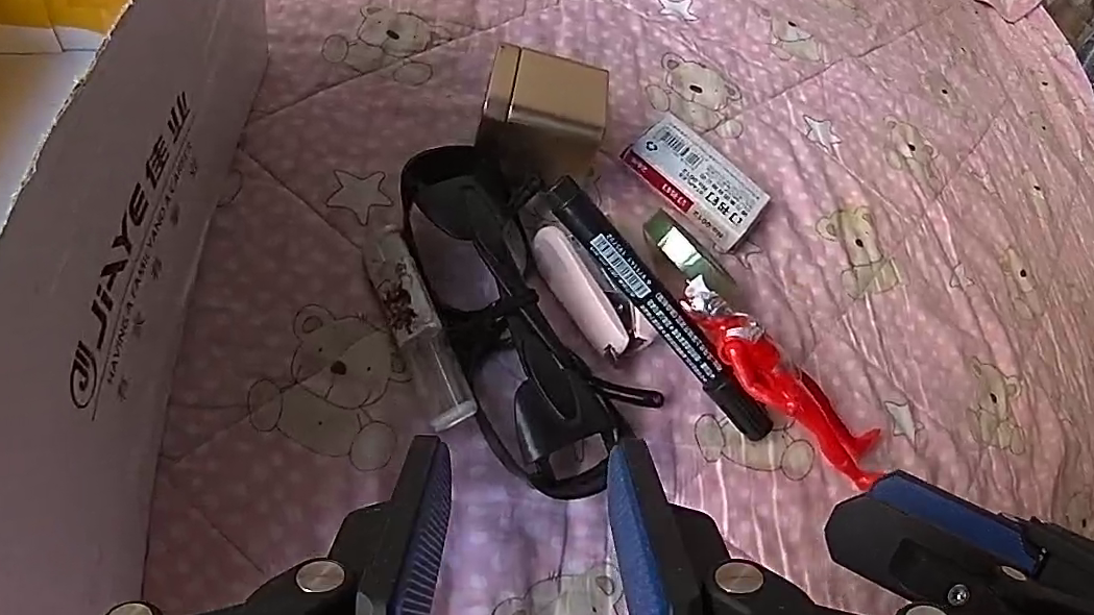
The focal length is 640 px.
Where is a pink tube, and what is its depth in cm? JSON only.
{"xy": [578, 291], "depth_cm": 25.2}
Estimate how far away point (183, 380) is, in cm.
21.5
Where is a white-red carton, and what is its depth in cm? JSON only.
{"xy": [694, 183], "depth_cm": 29.8}
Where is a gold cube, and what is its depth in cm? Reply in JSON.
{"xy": [543, 99], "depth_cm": 25.9}
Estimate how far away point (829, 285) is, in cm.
31.0
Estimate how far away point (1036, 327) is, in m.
0.35
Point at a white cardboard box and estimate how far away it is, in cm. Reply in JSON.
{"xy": [108, 260], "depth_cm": 15.3}
